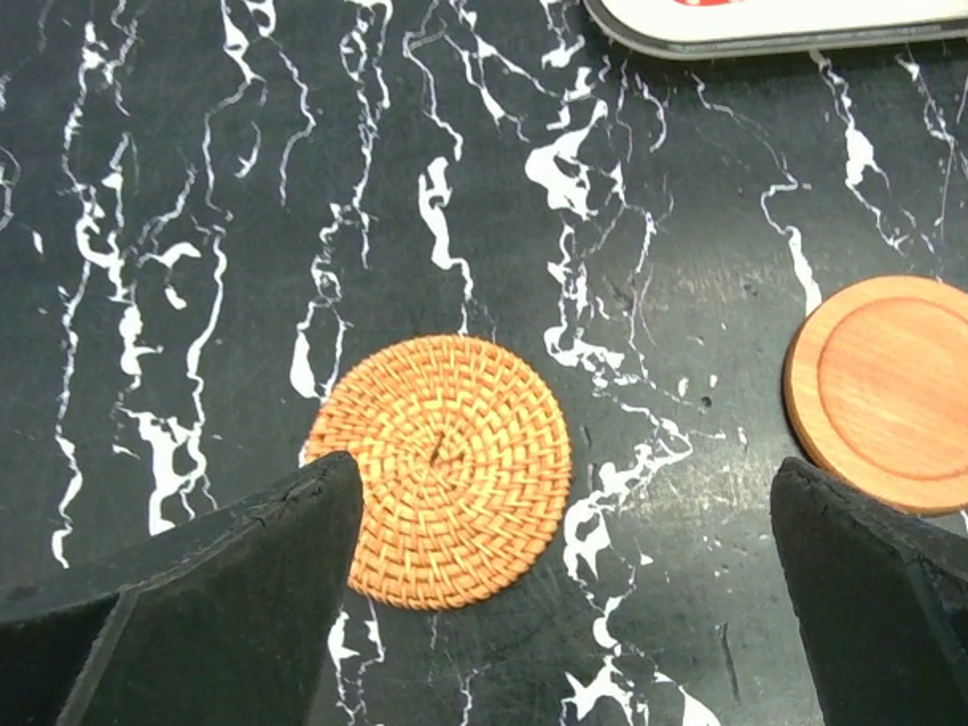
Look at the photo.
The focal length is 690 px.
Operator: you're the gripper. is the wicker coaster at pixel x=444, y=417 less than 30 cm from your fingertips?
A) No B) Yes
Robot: B) Yes
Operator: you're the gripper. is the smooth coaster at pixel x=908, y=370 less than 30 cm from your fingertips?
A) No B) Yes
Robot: B) Yes
